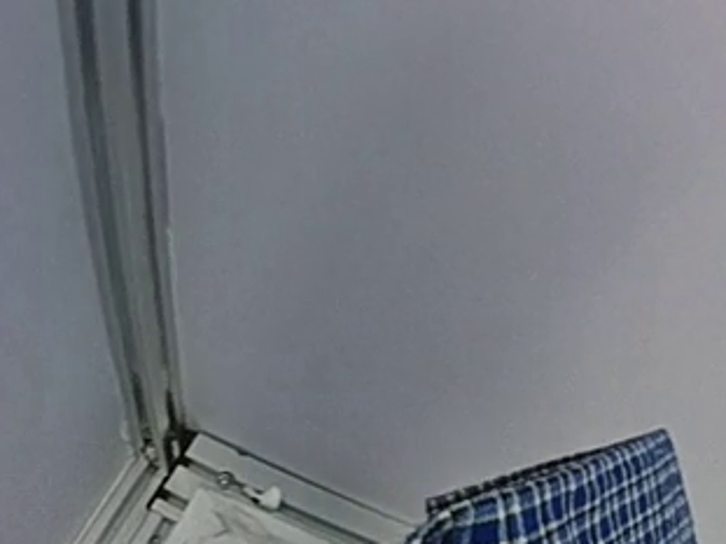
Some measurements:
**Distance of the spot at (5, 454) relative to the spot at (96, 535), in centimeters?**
12.9 cm

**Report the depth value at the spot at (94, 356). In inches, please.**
17.4 in

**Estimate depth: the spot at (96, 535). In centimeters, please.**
48.4 cm

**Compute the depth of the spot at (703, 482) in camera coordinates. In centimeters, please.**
37.3 cm

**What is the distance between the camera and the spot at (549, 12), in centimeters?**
24.4 cm

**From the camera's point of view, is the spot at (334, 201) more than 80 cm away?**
No

